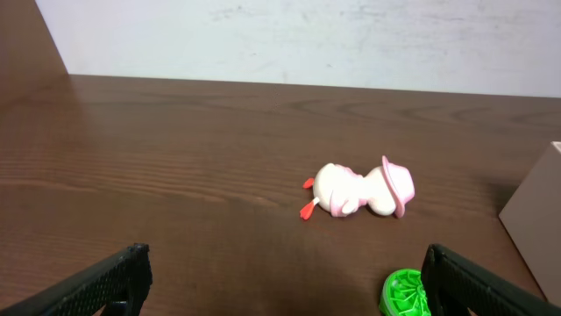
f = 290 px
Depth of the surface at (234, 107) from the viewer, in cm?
51.8

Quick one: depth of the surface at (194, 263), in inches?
10.5

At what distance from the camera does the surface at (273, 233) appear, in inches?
11.6

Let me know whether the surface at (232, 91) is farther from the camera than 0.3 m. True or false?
true

